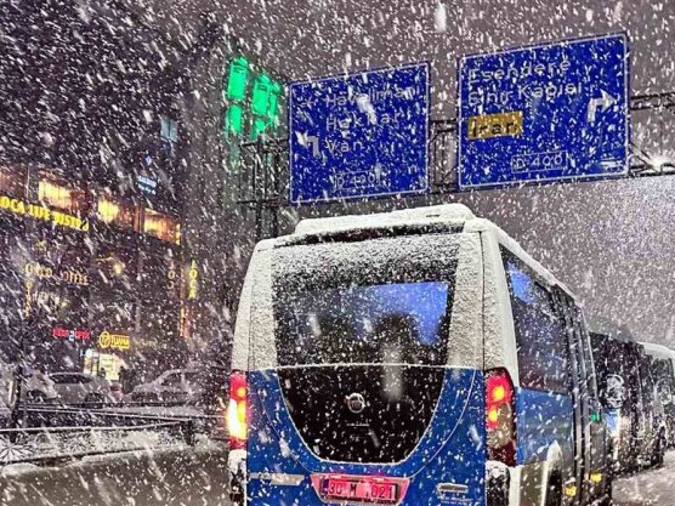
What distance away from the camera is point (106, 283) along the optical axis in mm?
52725

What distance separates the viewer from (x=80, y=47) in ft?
171

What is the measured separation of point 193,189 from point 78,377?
3119 cm

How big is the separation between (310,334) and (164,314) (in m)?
51.8

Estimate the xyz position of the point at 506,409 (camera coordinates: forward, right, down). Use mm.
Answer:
(6164, 1164, 1087)

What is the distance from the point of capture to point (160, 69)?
197 feet

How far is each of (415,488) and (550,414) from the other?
1734 millimetres

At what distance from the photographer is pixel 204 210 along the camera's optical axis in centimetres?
6336

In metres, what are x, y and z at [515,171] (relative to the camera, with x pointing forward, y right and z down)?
(17.58, 3.41, -1.55)

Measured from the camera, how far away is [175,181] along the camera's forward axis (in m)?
60.5

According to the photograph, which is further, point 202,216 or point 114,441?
point 202,216

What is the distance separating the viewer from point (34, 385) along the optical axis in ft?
96.7

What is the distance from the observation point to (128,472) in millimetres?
14826

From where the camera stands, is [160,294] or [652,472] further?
[160,294]

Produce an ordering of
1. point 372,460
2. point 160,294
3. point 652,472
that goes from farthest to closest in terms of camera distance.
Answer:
point 160,294 → point 652,472 → point 372,460

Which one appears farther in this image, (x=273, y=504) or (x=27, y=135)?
(x=27, y=135)

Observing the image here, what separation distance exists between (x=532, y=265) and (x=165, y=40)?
5696cm

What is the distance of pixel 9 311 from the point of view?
146 feet

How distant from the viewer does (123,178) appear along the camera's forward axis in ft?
181

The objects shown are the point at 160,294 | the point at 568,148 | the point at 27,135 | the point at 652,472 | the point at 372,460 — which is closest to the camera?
the point at 372,460

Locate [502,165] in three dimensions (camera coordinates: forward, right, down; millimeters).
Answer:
(17712, 3177, -1684)

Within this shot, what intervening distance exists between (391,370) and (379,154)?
12.7 meters

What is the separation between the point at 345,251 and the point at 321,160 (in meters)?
12.5
